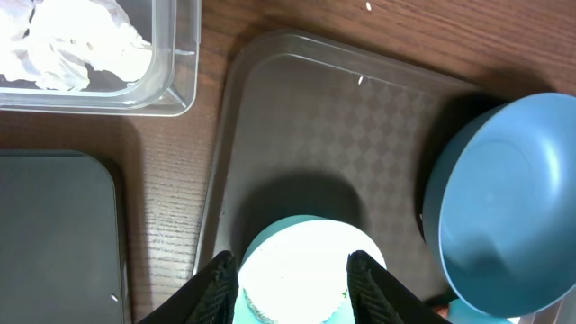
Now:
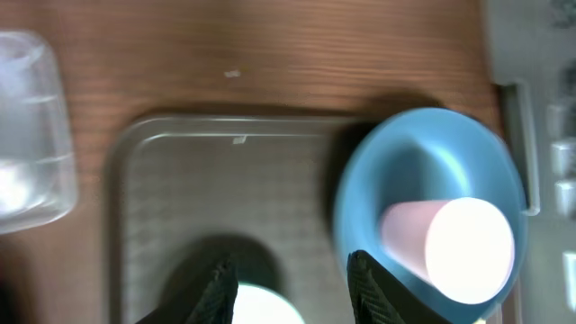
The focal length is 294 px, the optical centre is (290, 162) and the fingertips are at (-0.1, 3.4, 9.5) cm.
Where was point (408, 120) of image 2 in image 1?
[532, 102]
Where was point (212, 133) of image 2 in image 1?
[337, 66]
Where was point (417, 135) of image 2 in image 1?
[532, 122]
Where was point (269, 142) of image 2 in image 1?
[387, 90]
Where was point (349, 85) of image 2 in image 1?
[475, 49]
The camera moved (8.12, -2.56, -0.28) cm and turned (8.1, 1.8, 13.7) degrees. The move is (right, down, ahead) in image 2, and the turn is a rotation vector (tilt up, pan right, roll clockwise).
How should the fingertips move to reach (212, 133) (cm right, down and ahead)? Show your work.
Same point in image 1: (337, 66)
Lens distortion: small
Corrected for the turn = (337, 66) rotated by (-8.1, -1.8, -13.7) degrees = (308, 103)
Shift in x = 308 - 212 = 96 px
Pixels from centre = 308 - 290 = 18 px
Depth = (focal length * move right - pixels from centre * move ahead) / shift = (294 * 8.12 - 18 * (-0.28)) / 96 = (2387.28 - (-5.04)) / 96 = 2392.32 / 96 = 24.9 cm
Right of the camera = (x - centre x) * depth / focal length = (212 - 290) * 24.9 / 294 = -6.6 cm
Down from the camera = (y - centre y) * depth / focal length = (133 - 162) * 24.9 / 294 = -2.5 cm
Offset = (right, down, depth) - fingertips = (-6.6, -2.5, 24.9) - (-0.1, 3.4, 9.5) = (-6.5, -5.9, 15.4) cm
Would the fingertips close on that exact spot? no
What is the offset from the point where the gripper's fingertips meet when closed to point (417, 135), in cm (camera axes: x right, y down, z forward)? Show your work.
Same point in image 1: (532, 122)
Lens distortion: small
Corrected for the turn = (532, 122) rotated by (-8.1, -1.8, -13.7) degrees = (501, 111)
Shift in x = 501 - 417 = 84 px
Pixels from centre = 501 - 290 = 211 px
Depth = (focal length * move right - pixels from centre * move ahead) / shift = (294 * 8.12 - 211 * (-0.28)) / 84 = (2387.28 - (-59.08)) / 84 = 2446.36 / 84 = 29.1 cm
Right of the camera = (x - centre x) * depth / focal length = (417 - 290) * 29.1 / 294 = 12.6 cm
Down from the camera = (y - centre y) * depth / focal length = (135 - 162) * 29.1 / 294 = -2.7 cm
Offset = (right, down, depth) - fingertips = (12.6, -2.7, 29.1) - (-0.1, 3.4, 9.5) = (12.7, -6.1, 19.6) cm
Would the fingertips close on that exact spot? no
